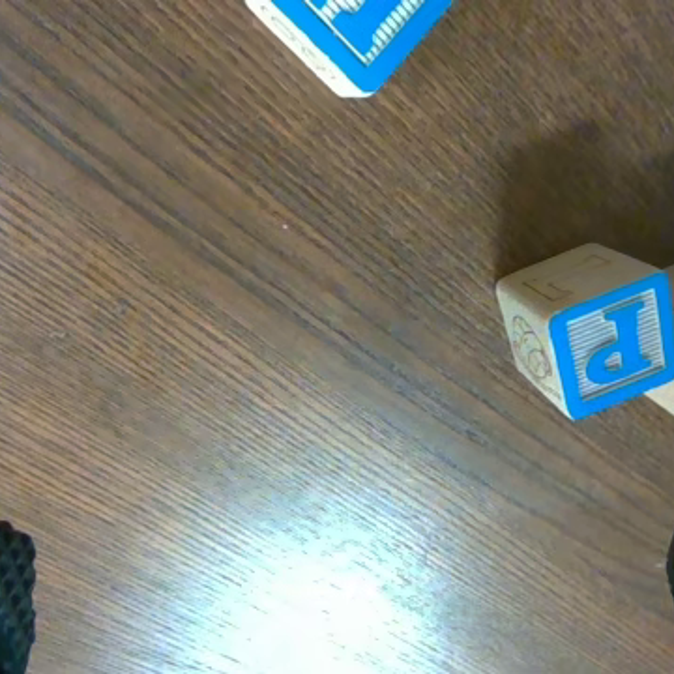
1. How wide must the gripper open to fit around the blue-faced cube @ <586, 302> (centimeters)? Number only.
3.9
